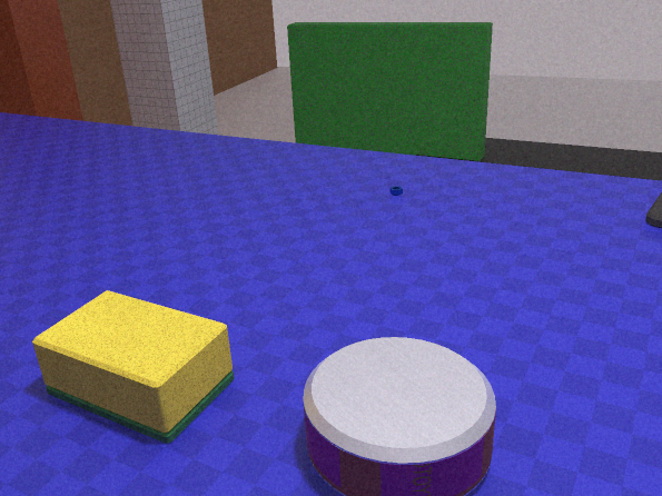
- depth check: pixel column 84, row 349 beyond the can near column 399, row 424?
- Yep.
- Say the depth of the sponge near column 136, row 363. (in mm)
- 317 millimetres.
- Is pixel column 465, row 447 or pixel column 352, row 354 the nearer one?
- Pixel column 465, row 447.
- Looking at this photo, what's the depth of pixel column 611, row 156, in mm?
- 1726 millimetres.
